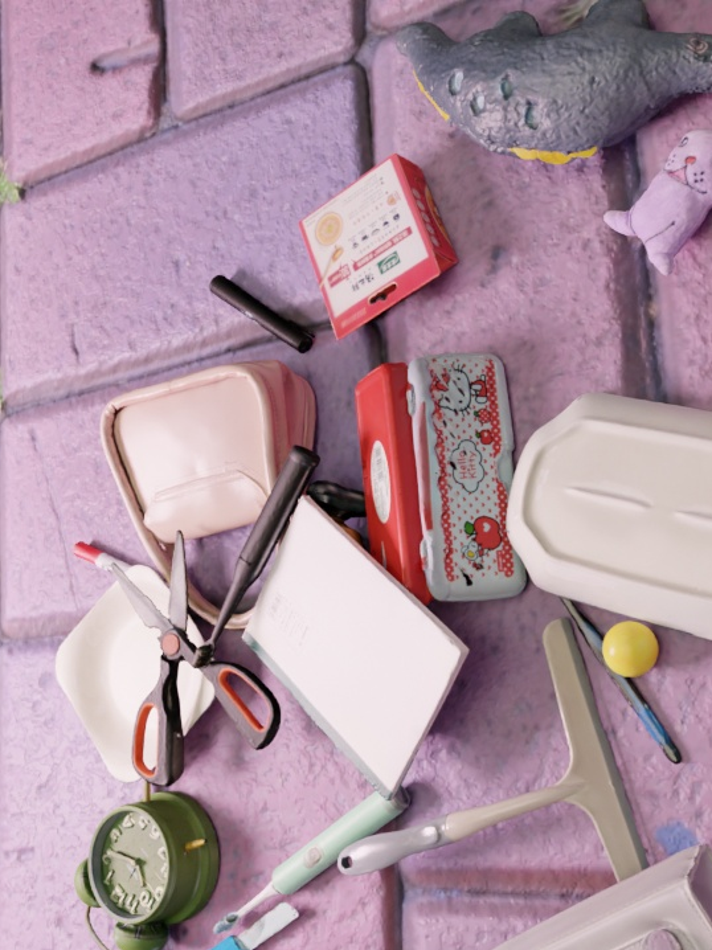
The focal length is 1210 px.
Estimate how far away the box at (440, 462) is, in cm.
98.6
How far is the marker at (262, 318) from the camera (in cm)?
112.3
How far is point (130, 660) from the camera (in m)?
1.111
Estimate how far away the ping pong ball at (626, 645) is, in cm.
88.1
